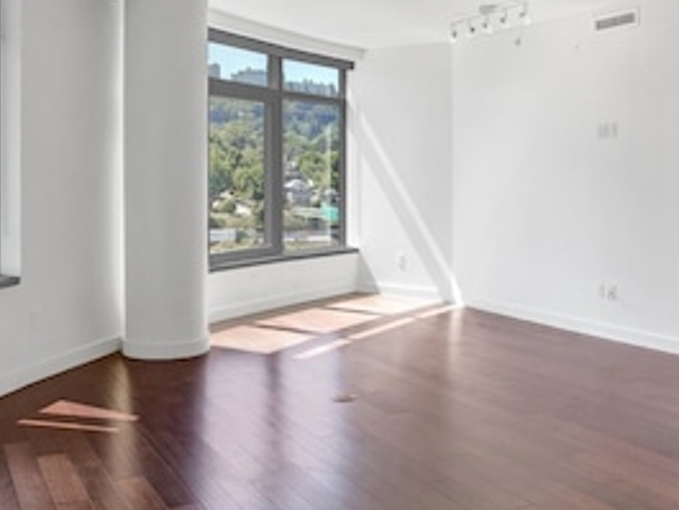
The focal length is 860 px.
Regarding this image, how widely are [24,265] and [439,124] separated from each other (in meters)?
4.75

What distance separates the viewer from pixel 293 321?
26.0 ft

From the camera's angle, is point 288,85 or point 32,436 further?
point 288,85

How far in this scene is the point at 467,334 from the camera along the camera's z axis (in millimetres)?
7290

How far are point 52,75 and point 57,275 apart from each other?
1.34 meters

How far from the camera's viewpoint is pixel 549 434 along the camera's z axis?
14.9 feet

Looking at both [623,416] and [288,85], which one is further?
[288,85]

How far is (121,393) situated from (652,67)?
4545mm

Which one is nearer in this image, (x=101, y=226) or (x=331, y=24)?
(x=101, y=226)

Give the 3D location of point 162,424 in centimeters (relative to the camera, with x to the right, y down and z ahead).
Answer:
(-96, 91, 477)

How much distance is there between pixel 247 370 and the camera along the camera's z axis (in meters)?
6.06

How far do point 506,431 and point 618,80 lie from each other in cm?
352

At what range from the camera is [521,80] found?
7.82m

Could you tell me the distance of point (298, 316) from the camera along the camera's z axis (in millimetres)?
8201

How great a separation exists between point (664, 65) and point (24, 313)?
193 inches

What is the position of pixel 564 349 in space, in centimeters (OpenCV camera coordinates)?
(173, 71, 662)

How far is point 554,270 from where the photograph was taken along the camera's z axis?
299 inches

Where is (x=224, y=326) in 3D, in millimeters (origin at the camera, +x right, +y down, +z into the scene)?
(-1020, 620, 7714)

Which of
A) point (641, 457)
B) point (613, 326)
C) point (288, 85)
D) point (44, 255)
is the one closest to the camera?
point (641, 457)

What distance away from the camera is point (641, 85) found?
6607 mm

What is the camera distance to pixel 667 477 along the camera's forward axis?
389 cm

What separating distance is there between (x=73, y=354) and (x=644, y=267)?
14.2 feet

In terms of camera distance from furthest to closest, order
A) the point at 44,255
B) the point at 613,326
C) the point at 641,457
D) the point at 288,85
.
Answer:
the point at 288,85, the point at 613,326, the point at 44,255, the point at 641,457
